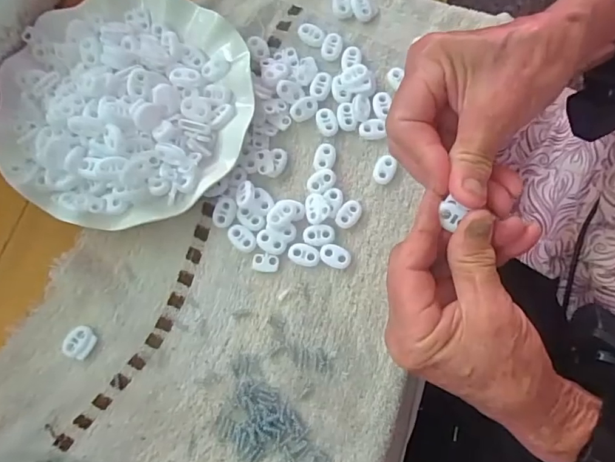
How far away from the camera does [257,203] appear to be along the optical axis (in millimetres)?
337

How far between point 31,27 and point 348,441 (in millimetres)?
377

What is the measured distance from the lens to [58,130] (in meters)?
0.33

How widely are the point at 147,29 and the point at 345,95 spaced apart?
0.16 meters

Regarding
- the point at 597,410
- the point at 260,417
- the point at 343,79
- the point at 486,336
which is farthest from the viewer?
the point at 343,79

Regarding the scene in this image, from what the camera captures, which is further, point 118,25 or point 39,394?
point 118,25

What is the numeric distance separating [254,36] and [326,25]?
5.9 cm

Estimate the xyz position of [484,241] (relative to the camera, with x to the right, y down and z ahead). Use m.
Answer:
(0.094, 0.006, 0.240)

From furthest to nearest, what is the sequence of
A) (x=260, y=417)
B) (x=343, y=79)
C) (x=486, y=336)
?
(x=343, y=79), (x=260, y=417), (x=486, y=336)

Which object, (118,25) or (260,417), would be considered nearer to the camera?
(260,417)

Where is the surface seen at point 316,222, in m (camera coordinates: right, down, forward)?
(0.007, -0.006, 0.331)

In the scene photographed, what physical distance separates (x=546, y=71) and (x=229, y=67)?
0.22m

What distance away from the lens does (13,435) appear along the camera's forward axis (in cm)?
31.6

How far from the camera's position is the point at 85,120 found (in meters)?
0.32

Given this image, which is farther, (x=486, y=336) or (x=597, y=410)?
(x=597, y=410)

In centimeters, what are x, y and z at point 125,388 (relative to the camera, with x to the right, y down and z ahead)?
(-12.4, 10.7, 32.1)

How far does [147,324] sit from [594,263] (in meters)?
0.31

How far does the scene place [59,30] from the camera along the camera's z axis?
35.6 cm

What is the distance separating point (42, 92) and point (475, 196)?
0.992ft

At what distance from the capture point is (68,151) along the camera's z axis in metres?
0.32

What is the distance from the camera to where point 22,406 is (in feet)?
1.05

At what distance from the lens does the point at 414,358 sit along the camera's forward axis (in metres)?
0.24

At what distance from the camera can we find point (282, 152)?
34.5 cm
